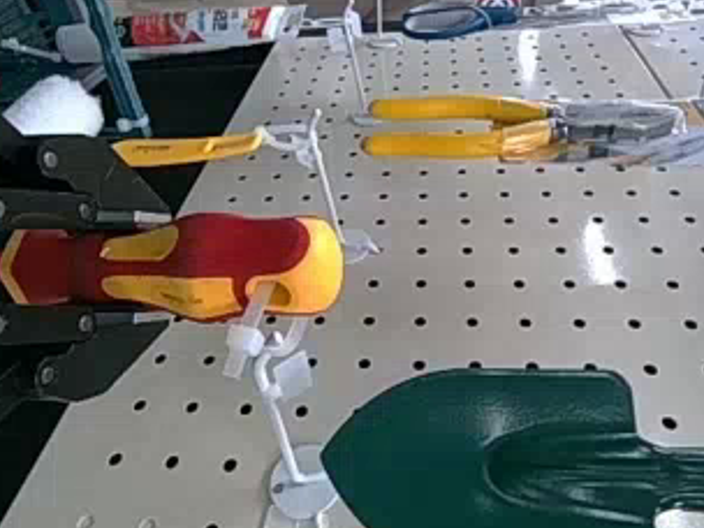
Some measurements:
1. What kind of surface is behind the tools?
They're against a light-coloured pegboard with rows of small holes.
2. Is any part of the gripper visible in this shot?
Yes, at the left edge
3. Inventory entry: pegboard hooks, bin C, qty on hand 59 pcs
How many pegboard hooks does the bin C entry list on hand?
59 pcs
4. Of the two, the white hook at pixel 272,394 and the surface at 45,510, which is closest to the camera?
white hook at pixel 272,394
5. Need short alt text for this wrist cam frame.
Gripper holding a tool handle by a pegboard
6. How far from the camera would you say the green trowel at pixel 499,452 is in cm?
14.8
